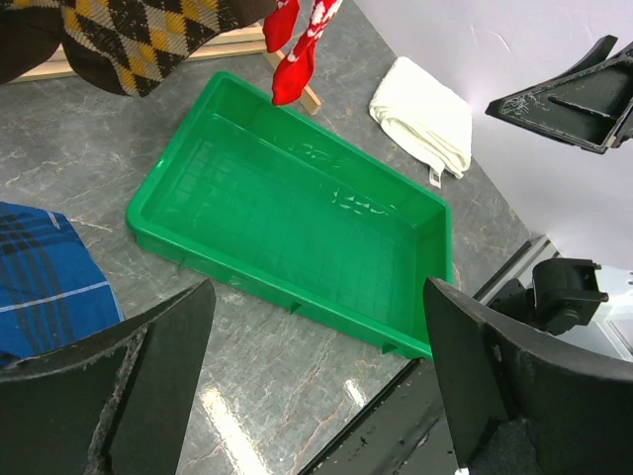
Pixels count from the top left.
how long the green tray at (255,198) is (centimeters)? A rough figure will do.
37
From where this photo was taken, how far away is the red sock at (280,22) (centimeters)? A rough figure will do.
33
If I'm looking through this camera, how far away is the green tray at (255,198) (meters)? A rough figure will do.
0.48
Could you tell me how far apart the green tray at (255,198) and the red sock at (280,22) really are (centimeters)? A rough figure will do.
21
